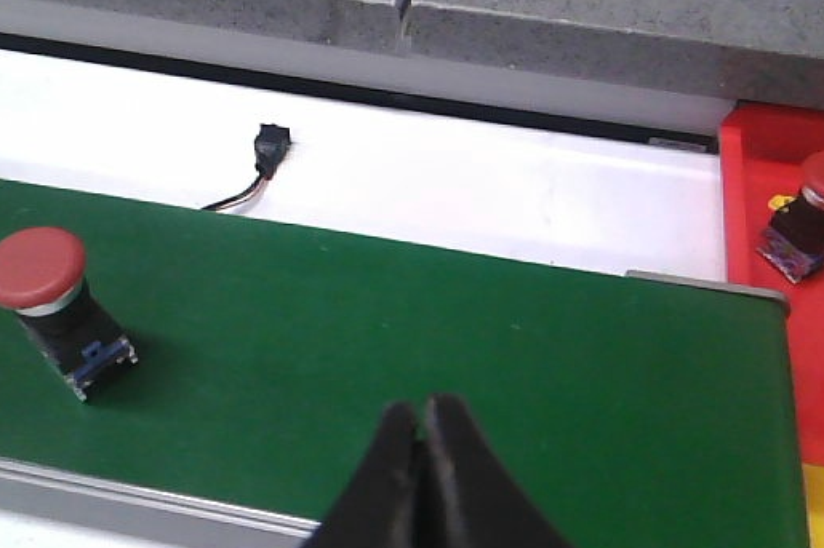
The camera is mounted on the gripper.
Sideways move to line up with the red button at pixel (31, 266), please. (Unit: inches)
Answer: About 5.8 inches to the left, I think.
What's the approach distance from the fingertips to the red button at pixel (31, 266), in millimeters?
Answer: Close to 176 millimeters.
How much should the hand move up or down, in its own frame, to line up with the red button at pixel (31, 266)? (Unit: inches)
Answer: The gripper should go 1.6 inches down.
